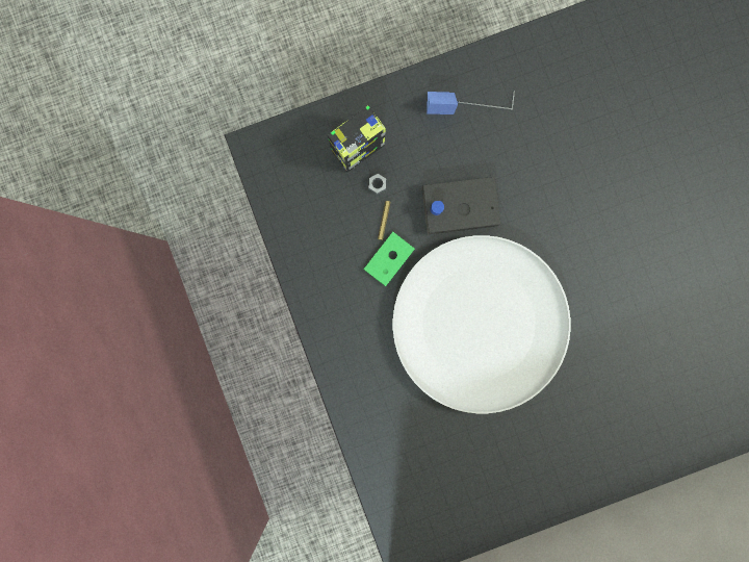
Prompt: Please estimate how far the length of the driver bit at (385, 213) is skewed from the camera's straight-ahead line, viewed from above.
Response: ~11 degrees

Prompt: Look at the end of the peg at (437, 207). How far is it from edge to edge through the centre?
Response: ~0.7 in

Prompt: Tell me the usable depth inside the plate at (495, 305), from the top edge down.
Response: ~1.0 in

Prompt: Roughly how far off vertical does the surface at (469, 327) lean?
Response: ~90 degrees

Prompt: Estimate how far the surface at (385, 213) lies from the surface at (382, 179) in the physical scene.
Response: ~2.0 in

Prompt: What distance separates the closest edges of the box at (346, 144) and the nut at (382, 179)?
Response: ~1.1 in

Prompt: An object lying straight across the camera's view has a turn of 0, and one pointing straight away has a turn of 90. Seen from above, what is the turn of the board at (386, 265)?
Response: ~52 degrees

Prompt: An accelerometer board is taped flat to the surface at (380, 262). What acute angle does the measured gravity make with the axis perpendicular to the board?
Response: ~1 degree

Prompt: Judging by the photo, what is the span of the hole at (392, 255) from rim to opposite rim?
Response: ~0.5 in

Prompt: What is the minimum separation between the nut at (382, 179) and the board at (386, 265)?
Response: ~2.5 in

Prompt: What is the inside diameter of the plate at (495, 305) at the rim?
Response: ~10.2 in

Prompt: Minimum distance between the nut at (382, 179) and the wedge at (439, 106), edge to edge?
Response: ~4.8 in

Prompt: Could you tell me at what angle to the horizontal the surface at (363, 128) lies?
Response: ~0 degrees

